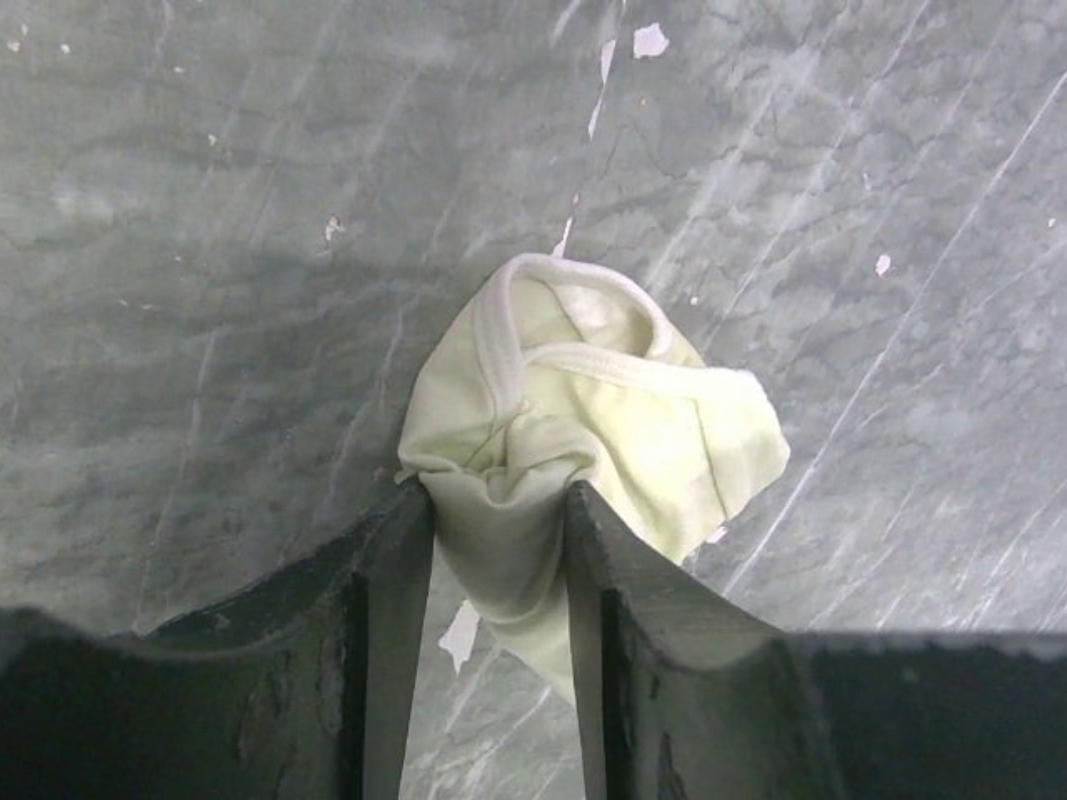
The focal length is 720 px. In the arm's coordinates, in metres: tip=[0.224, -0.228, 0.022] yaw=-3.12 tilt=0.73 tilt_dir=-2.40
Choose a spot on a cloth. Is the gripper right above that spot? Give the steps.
Cloth: pixel (569, 392)
Going straight down, the gripper lands at: (495, 488)
Gap right in the picture ≈ 0.021 m
Gap up in the picture ≈ 0.016 m
Picture right, in the arm's axes = (cos(yaw), sin(yaw)) = (cos(-3.12), sin(-3.12)) = (-1.000, -0.022)
Picture up, in the arm's axes = (-sin(yaw), cos(yaw)) = (0.022, -1.000)
Move = gap right · picture right + gap up · picture up = 0.021 · (-1.000, -0.022) + 0.016 · (0.022, -1.000) = (-0.021, -0.016) m
New position = tip + move = (0.224, -0.228) + (-0.021, -0.016) = (0.203, -0.244) m
Distance to move = √((-0.021)² + (-0.016)²) = 0.026 m
Lined up (within 0.02 m)? 0.026 ≥ 0.02, so no
